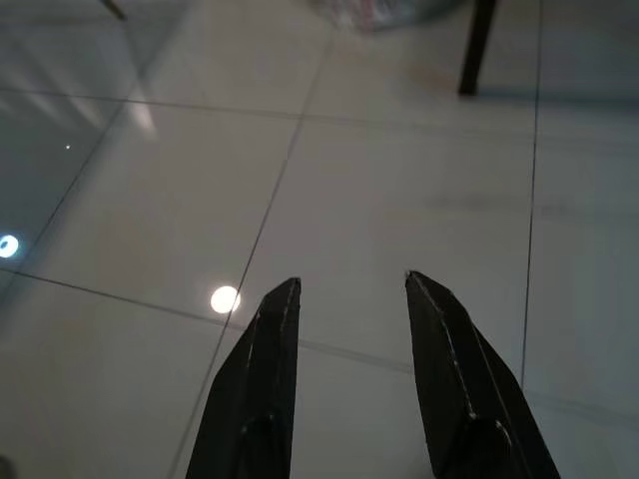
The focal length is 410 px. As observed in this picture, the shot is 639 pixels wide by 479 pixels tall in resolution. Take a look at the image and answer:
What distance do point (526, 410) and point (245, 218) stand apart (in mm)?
908

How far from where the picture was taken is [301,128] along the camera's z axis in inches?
40.81

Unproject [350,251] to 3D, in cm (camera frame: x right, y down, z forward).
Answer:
(5.4, 2.6, 82.3)

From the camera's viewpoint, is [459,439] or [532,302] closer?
[459,439]

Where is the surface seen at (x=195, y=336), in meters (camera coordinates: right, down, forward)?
(-0.266, 0.202, 0.840)

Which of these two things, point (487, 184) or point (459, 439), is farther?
point (487, 184)

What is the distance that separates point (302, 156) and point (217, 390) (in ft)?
3.096

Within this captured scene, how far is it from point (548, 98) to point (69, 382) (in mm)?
1207

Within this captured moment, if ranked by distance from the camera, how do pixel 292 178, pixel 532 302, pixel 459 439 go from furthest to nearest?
1. pixel 292 178
2. pixel 532 302
3. pixel 459 439

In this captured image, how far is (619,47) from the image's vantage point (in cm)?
92.6

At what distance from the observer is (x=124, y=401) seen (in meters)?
0.815

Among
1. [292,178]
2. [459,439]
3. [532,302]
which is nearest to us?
[459,439]

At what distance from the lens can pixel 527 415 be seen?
68 millimetres

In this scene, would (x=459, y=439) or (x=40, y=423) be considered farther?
(x=40, y=423)

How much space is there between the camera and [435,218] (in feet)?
2.677

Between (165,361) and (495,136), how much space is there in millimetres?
843

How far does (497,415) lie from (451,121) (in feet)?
3.099

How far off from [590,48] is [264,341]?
3.824ft

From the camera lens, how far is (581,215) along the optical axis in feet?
2.576

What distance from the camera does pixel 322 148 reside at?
0.980 m

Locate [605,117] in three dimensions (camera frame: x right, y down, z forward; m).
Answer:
(0.593, -0.257, 0.859)

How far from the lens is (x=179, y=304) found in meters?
0.880

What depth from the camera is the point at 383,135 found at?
3.107 ft
